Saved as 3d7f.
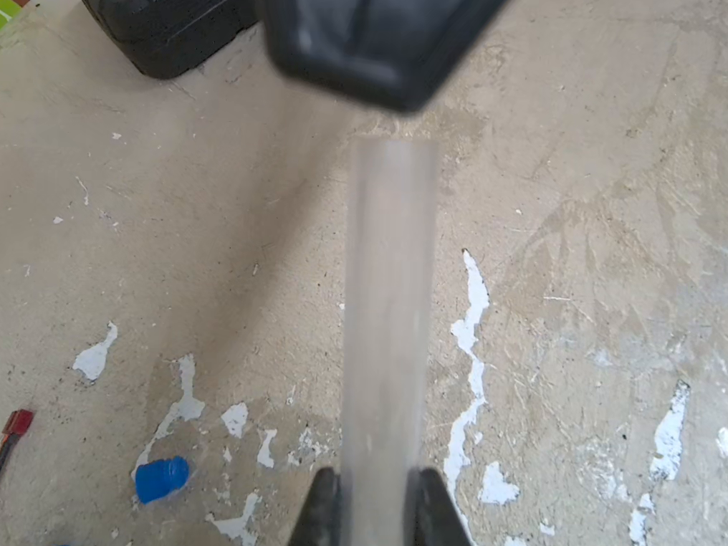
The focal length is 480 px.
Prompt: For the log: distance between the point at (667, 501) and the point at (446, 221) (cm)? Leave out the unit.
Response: 15.5

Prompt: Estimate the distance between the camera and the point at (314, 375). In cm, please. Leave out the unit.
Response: 25.3

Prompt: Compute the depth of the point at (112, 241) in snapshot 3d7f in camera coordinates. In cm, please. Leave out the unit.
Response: 31.8

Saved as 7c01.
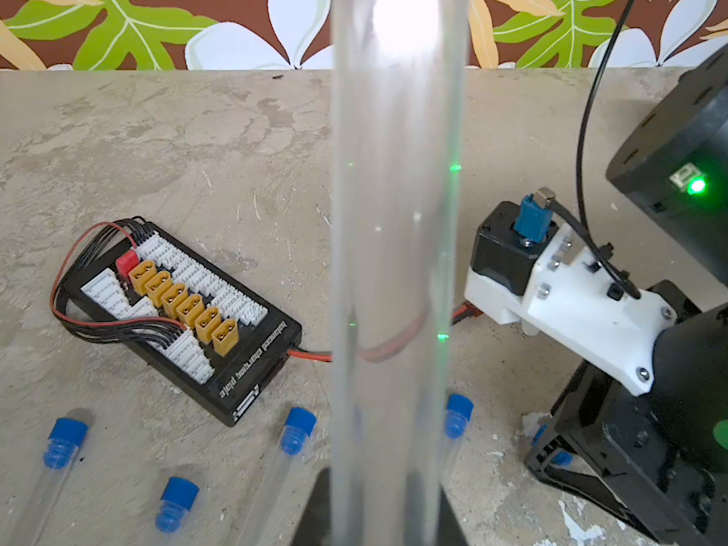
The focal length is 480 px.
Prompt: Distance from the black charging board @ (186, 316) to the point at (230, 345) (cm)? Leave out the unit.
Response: 3.1

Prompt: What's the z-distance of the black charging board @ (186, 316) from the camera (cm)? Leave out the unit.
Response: 29.7

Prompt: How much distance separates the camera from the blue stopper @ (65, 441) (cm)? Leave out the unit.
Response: 26.1

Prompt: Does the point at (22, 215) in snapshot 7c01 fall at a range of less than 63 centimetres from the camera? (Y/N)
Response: Y

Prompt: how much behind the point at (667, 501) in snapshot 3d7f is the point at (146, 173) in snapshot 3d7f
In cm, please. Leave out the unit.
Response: 13.6

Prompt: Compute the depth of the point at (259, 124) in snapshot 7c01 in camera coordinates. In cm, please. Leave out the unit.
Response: 44.8

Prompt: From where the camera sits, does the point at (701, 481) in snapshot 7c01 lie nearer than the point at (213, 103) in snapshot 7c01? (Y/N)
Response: Y

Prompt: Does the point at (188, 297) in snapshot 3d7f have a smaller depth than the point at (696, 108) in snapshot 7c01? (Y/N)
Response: N

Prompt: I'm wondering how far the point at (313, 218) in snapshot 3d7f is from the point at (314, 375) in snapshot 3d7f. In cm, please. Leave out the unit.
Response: 8.9

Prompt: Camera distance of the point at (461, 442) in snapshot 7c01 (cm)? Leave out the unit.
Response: 29.8

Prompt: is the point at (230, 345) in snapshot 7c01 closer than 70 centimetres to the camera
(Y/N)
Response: Y

